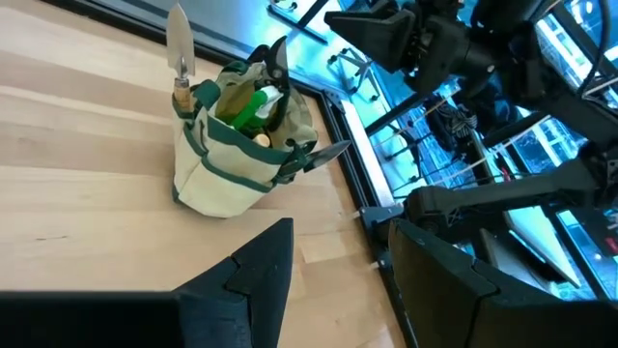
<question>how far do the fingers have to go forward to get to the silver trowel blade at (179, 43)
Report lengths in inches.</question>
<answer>Something like 9.5in.</answer>
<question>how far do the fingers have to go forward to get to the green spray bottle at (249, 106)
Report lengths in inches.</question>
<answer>Something like 10.1in.</answer>
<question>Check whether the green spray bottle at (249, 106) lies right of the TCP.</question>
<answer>No.</answer>
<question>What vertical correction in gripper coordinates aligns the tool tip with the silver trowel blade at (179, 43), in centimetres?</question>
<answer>Move the gripper 7.5cm up.</answer>
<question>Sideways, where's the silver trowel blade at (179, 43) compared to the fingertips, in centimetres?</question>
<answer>That's 14.5cm to the left.</answer>
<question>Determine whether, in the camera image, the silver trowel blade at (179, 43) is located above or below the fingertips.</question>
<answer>The silver trowel blade at (179, 43) appears above the fingertips in the camera image.</answer>
